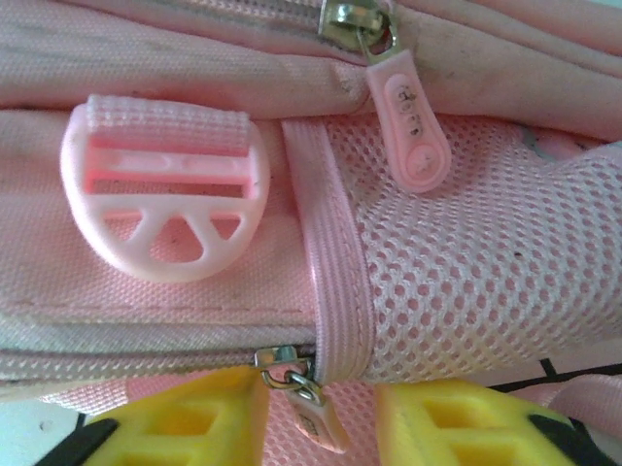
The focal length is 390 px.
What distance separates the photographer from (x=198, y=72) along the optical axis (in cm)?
7.2

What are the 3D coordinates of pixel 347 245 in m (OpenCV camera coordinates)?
(0.007, 0.002, 0.073)

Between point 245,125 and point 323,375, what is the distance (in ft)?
0.153

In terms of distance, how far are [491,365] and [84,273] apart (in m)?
0.077

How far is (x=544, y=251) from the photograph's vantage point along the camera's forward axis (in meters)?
0.077

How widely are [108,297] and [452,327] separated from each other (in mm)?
59

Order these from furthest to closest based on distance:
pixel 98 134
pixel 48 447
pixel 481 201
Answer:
pixel 48 447 > pixel 481 201 > pixel 98 134

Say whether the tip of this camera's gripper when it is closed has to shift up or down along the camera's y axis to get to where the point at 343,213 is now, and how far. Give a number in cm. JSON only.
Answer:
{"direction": "up", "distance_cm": 3.9}

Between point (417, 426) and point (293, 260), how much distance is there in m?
0.035

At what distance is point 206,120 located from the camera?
0.066 m

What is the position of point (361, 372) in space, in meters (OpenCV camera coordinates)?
(0.009, 0.025, 0.072)

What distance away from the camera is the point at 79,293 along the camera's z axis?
0.198 ft

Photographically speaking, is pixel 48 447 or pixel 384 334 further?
pixel 48 447

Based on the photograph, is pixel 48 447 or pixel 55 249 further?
pixel 48 447

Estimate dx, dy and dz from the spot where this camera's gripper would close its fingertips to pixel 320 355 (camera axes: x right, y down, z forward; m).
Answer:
(0.000, -0.014, -0.026)

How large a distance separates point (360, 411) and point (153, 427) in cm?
7.0

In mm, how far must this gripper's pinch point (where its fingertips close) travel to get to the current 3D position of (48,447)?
150

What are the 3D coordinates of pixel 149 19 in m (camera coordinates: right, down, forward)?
(-0.030, -0.041, 0.071)

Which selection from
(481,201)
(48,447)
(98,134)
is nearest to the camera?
(98,134)

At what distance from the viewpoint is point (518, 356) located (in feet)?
0.251

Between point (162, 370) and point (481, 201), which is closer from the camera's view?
point (162, 370)

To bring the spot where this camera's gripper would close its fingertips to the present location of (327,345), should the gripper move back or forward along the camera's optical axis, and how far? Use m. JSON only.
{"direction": "back", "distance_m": 0.026}

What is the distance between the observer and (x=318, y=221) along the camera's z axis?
0.243ft

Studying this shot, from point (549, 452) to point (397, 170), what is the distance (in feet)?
0.184

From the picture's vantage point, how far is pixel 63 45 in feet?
0.221

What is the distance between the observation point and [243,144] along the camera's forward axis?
0.068 metres

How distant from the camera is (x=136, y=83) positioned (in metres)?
0.069
